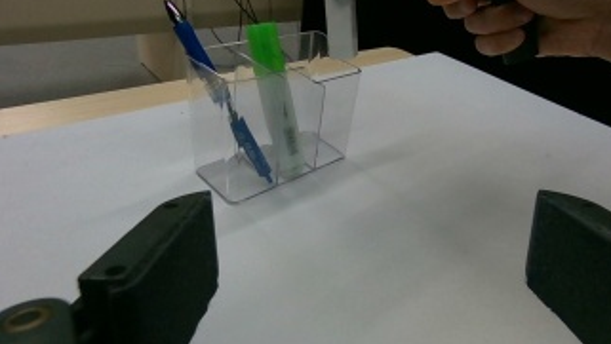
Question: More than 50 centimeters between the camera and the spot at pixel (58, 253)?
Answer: no

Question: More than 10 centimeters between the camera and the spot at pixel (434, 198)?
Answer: yes

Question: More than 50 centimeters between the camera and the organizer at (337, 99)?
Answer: no

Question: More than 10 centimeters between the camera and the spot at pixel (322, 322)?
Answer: yes

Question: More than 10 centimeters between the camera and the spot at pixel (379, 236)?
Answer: yes

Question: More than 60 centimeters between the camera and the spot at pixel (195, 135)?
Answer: no

